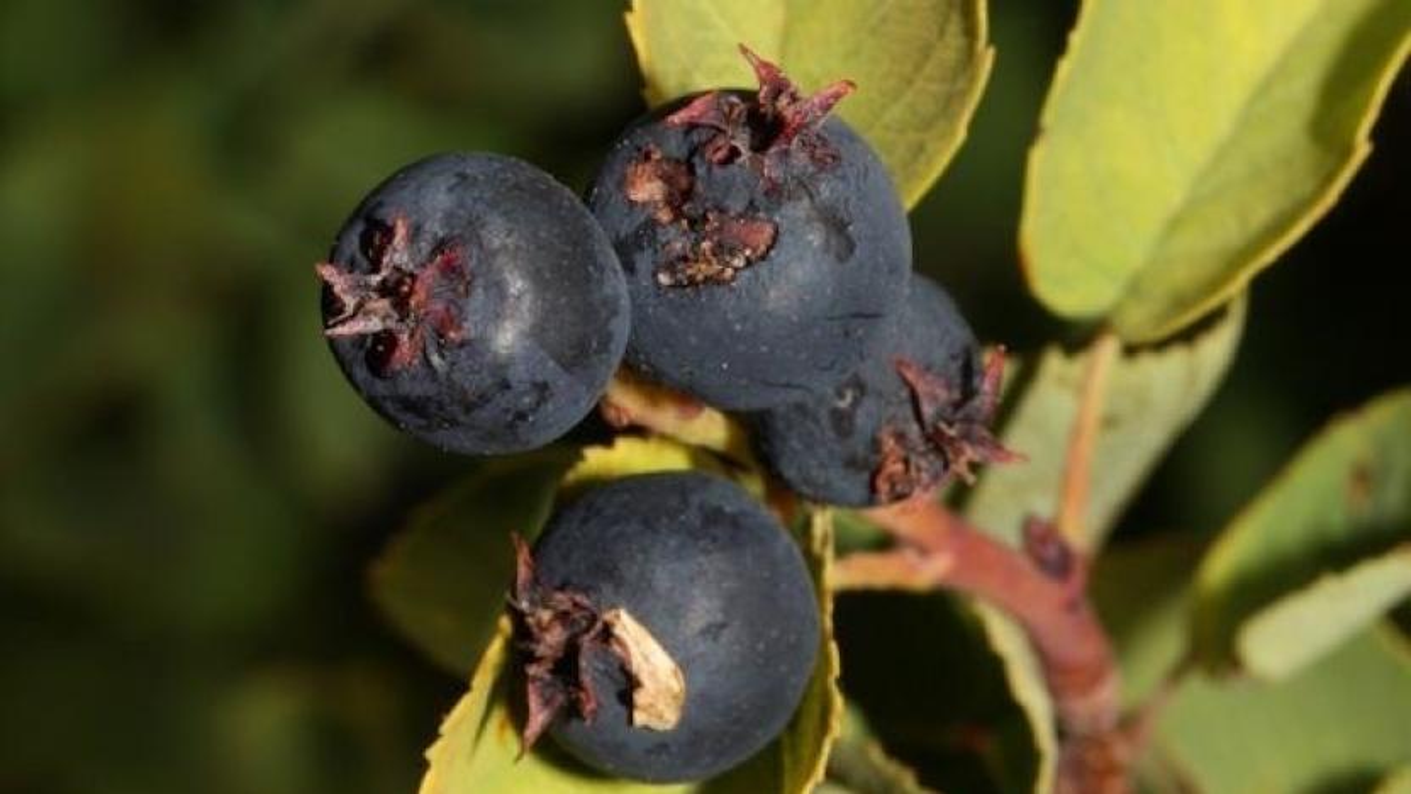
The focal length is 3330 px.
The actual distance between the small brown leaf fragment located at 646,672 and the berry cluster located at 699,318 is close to 1.2 centimetres.
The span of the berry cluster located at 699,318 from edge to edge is 2.2 centimetres.
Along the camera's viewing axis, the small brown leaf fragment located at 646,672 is 11.2 centimetres out.
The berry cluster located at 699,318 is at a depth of 11.3 centimetres.
